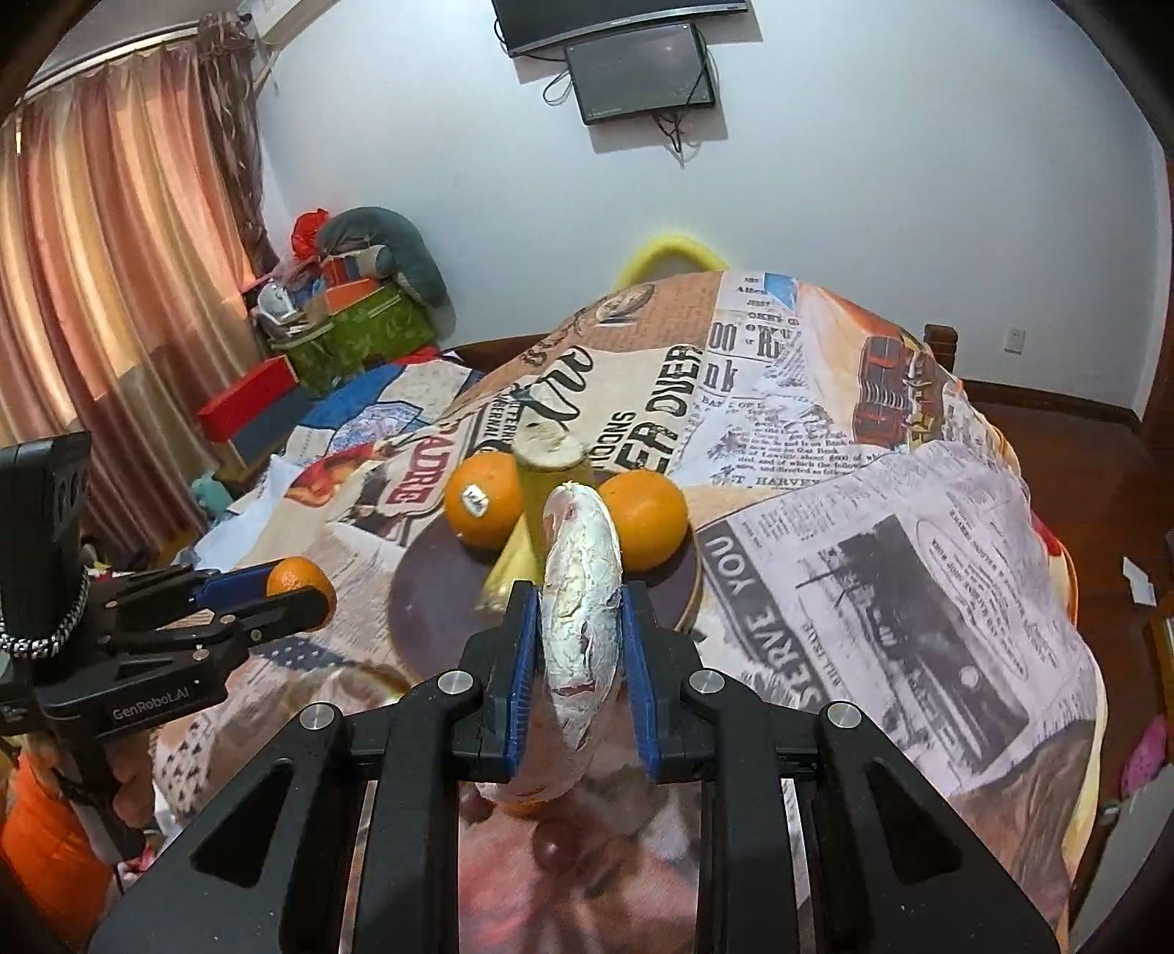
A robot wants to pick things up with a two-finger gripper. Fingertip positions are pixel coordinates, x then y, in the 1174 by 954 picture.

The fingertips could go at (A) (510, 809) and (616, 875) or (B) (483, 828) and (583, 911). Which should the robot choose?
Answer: A

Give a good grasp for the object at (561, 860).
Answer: [[503, 805], [619, 885]]

